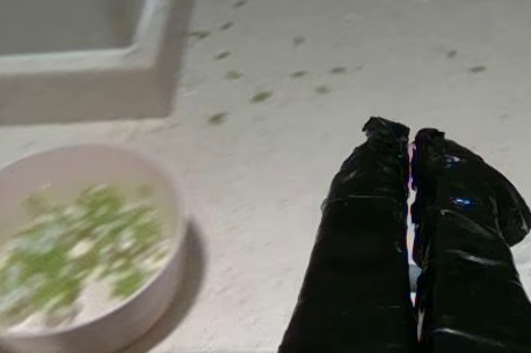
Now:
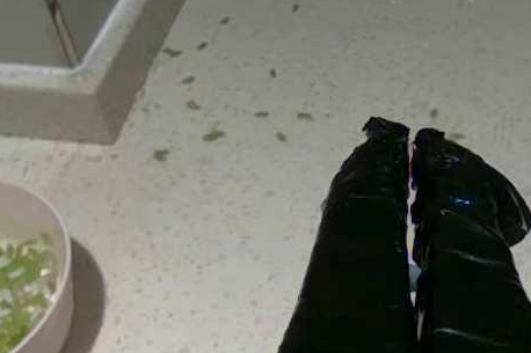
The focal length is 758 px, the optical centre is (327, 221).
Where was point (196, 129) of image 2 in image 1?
[242, 93]
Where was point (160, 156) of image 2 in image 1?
[217, 120]
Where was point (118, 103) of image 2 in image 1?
[169, 78]
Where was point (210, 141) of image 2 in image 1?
[258, 102]
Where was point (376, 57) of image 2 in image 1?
[387, 16]
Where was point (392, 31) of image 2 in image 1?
out of view
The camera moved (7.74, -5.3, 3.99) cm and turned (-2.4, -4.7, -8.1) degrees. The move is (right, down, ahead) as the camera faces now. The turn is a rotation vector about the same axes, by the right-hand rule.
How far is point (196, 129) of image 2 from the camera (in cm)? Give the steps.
In image 1: (242, 93)
Lens distortion: small
Without the rotation = (242, 93) rotated by (2.4, 4.7, 8.1) degrees = (325, 54)
Disparity in x = 325 - 196 = 129 px
Pixels from centre = 325 - 327 = -2 px
Depth = (focal length * move right - pixels from centre * move ahead) / disparity = (758 * 7.74 - (-2) * 3.99) / 129 = (5866.92 - (-7.98)) / 129 = 5874.9 / 129 = 45.5 cm
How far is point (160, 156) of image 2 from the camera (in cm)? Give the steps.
In image 1: (217, 120)
Lens distortion: small
Without the rotation = (217, 120) rotated by (2.4, 4.7, 8.1) degrees = (297, 78)
Disparity in x = 297 - 160 = 137 px
Pixels from centre = 297 - 327 = -30 px
Depth = (focal length * move right - pixels from centre * move ahead) / disparity = (758 * 7.74 - (-30) * 3.99) / 137 = (5866.92 - (-119.7)) / 137 = 5986.62 / 137 = 43.7 cm
